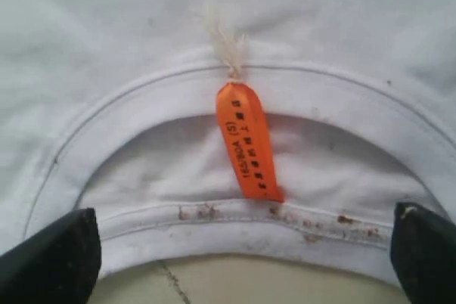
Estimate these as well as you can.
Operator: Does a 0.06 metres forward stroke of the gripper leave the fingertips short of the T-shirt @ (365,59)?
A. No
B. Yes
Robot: A
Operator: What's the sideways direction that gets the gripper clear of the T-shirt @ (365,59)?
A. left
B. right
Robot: A
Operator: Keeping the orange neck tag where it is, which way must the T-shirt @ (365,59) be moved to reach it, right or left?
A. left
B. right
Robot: A
